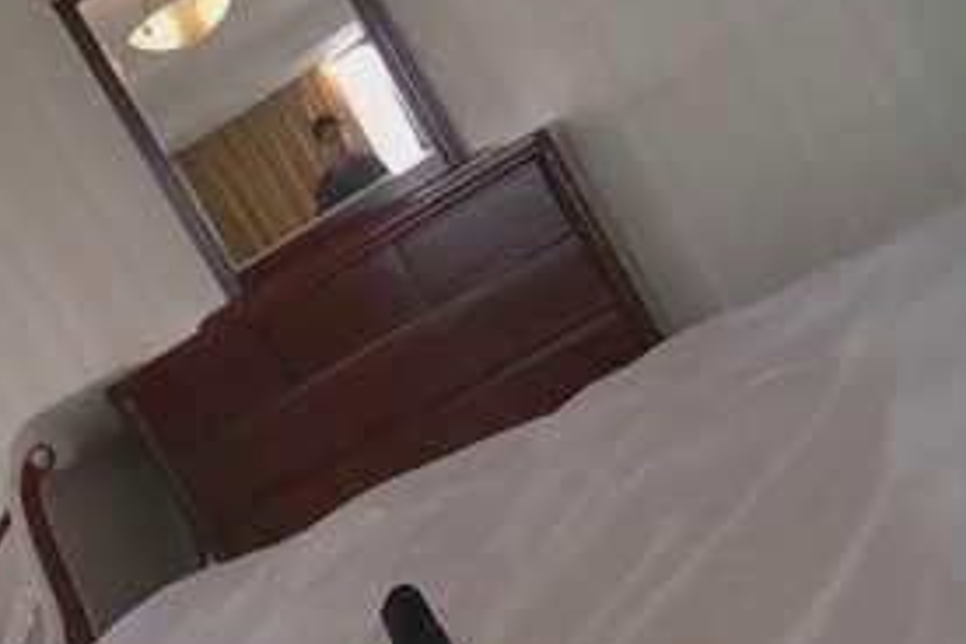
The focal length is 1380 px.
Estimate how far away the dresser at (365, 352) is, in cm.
315.5
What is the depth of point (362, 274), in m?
3.010
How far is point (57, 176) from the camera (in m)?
3.573
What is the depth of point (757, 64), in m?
3.194
